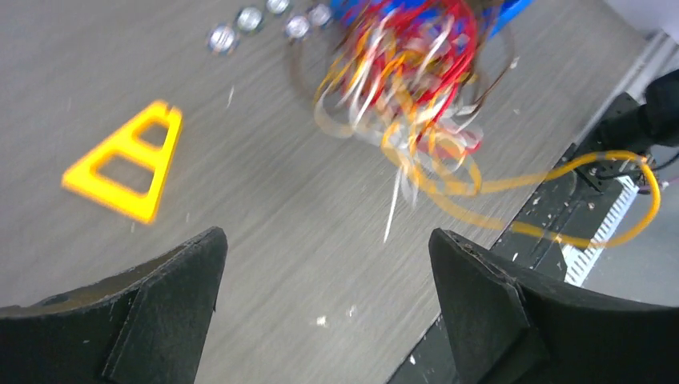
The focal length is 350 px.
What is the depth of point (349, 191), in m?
0.437
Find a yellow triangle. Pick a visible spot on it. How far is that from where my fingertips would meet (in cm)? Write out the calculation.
Where the fingertips would meet: at (332, 235), depth ≈ 14.9 cm
Yellow triangle: at (83, 182), depth ≈ 35.6 cm
Forward = object depth − fingertip depth = 35.6 − 14.9 = 20.7 cm
Right of the fingertips ≈ -26.3 cm
Down from the fingertips ≈ -3.0 cm
Total distance = √(forward² + right² + down²) = √(20.7² + (-26.3)² + (-3.0)²) = 33.6 cm
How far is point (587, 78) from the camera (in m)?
0.588
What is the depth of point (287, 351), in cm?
37.2
